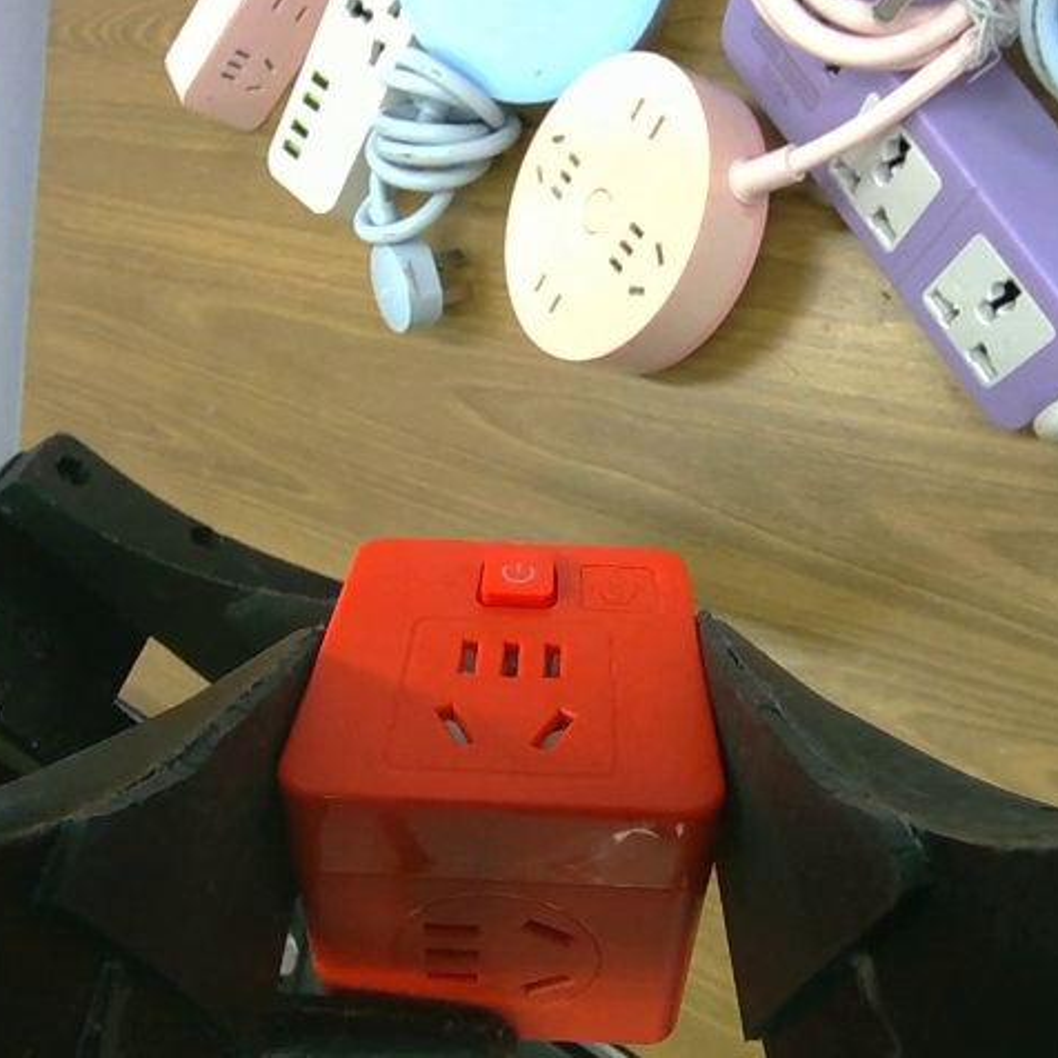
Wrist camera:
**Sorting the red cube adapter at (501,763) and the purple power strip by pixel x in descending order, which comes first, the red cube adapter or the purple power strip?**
the purple power strip

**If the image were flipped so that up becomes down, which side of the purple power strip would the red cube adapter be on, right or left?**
left

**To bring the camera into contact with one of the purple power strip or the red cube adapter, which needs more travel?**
the purple power strip

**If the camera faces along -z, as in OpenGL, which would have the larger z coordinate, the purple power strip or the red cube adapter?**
the red cube adapter

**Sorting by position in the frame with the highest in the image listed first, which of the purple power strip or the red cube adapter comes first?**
the purple power strip

